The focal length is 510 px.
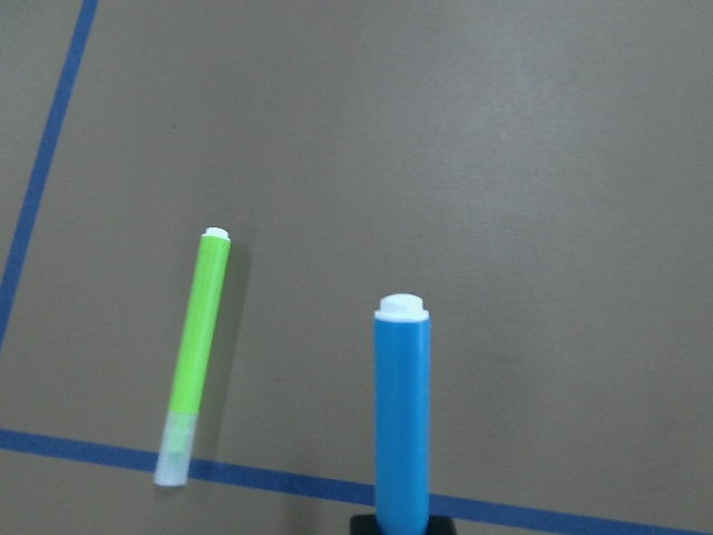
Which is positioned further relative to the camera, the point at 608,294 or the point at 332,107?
the point at 332,107

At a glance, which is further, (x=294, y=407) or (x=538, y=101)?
(x=538, y=101)

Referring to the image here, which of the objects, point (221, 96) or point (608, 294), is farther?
point (221, 96)

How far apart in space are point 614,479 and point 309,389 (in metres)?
0.159

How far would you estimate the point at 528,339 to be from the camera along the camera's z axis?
27.1 cm

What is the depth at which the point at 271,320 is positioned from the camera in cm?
27.8

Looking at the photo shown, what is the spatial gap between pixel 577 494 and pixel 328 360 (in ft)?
0.462

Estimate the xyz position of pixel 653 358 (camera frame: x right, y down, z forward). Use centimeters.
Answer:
(15.4, 4.8, 26.7)

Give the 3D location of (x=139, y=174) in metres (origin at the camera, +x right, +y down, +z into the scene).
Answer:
(-0.126, -0.053, 0.299)

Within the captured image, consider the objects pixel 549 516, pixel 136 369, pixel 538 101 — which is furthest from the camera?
pixel 538 101

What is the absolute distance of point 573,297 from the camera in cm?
27.5

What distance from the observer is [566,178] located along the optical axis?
29.0 cm

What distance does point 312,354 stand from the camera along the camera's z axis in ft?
0.897

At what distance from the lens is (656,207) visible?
0.932 ft

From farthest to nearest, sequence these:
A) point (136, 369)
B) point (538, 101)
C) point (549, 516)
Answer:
1. point (538, 101)
2. point (136, 369)
3. point (549, 516)

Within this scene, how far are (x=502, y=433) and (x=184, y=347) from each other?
16.9cm

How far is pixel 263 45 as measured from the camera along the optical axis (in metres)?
0.315

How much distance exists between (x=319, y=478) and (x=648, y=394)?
17.4cm

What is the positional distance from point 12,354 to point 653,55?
1.322 ft

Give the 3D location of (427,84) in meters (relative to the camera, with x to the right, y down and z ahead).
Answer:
(0.042, -0.108, 0.305)

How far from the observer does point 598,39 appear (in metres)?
0.307

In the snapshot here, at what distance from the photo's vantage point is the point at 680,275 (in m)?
0.276

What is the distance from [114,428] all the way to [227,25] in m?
0.245
